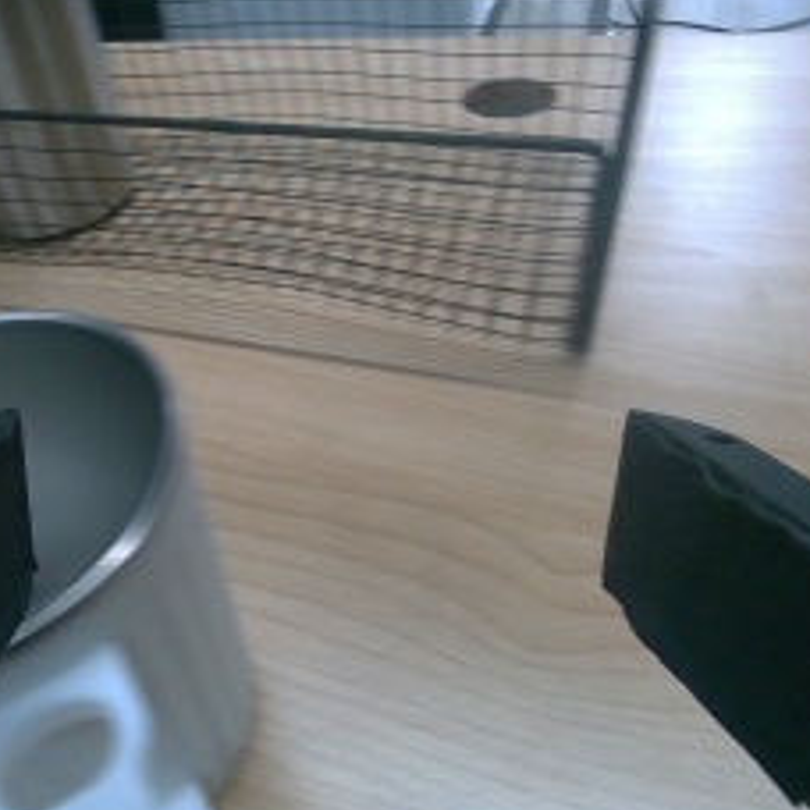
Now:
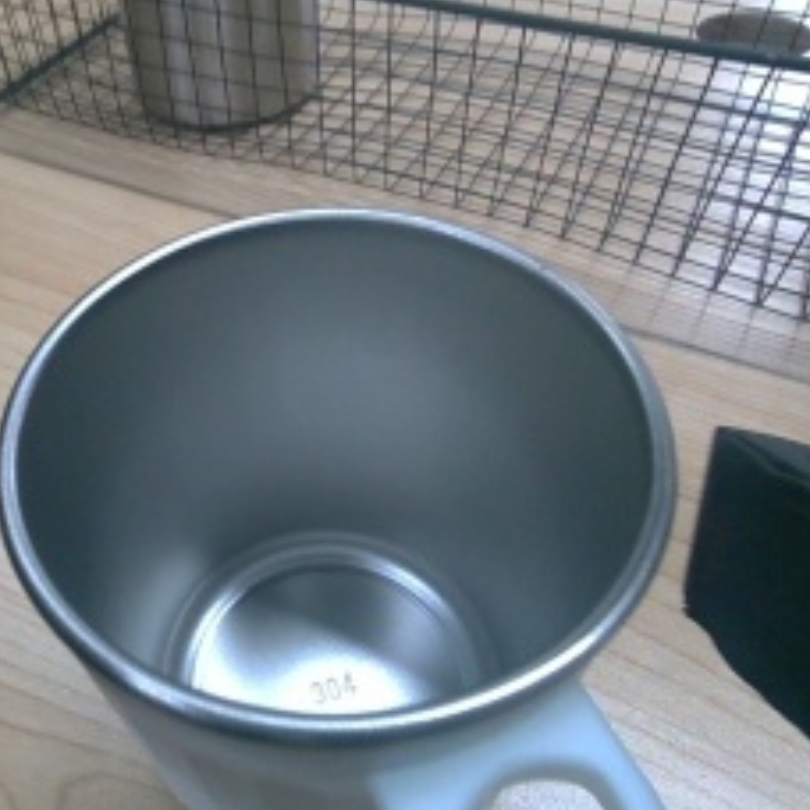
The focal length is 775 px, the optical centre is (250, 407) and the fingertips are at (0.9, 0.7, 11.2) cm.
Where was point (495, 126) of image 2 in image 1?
[278, 211]
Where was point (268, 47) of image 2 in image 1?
[82, 171]
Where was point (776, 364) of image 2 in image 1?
[503, 378]
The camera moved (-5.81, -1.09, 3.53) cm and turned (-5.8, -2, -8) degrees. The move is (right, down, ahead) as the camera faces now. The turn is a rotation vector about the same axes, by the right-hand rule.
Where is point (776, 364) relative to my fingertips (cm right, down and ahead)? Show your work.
Same point in image 1: (503, 378)
Lens distortion: small
With the camera's turn undone = (503, 378) rotated by (5.8, 2, 8) degrees = (542, 337)
Disparity in x = 542 - 776 = -234 px
Pixels from centre = 542 - 250 = 292 px
Depth = (focal length * move right - pixels from centre * move ahead) / disparity = (775 * (-5.81) - 292 * 3.53) / (-234) = (-4502.75 - 1030.76) / (-234) = -5533.51 / (-234) = 23.6 cm
Right of the camera ~ 16.2 cm
Down from the camera ~ -1.3 cm
Offset = (right, down, depth) - fingertips = (16.2, -1.3, 23.6) - (0.9, 0.7, 11.2) = (15.3, -2.0, 12.4) cm
Between the fingers? no
